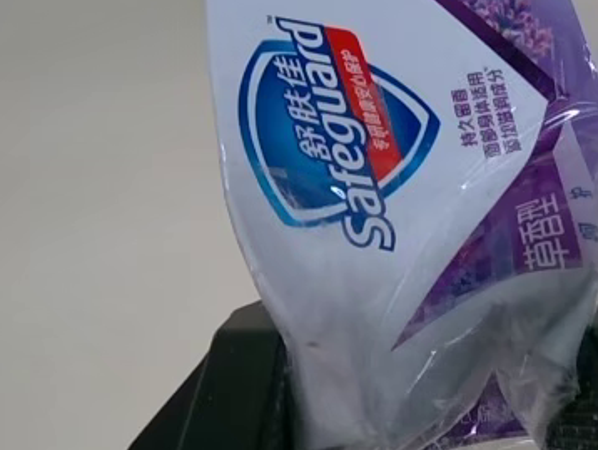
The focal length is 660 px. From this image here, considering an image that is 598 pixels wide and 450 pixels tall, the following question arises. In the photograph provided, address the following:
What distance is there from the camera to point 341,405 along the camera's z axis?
75mm

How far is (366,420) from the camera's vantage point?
0.246ft

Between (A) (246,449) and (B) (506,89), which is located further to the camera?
(B) (506,89)

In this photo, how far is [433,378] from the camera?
7.5 cm

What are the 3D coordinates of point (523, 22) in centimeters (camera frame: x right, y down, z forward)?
(3.3, -3.0, 9.5)

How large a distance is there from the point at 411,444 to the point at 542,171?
37 mm

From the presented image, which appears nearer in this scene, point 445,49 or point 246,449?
point 246,449

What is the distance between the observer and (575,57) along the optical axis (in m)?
0.090

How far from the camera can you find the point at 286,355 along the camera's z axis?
0.249 feet

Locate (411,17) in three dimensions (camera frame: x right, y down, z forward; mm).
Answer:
(17, -30, 96)

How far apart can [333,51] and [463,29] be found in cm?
2.0

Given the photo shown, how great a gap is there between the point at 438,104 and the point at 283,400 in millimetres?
44

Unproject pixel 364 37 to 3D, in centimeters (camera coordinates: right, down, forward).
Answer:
(0.9, -2.6, 9.3)

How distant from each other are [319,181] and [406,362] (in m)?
0.024

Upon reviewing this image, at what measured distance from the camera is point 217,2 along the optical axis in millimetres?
95

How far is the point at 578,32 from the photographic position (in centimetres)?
9.4

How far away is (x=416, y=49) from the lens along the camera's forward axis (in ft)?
0.303

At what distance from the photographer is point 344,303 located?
7.5cm

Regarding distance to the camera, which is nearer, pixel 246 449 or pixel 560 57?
pixel 246 449
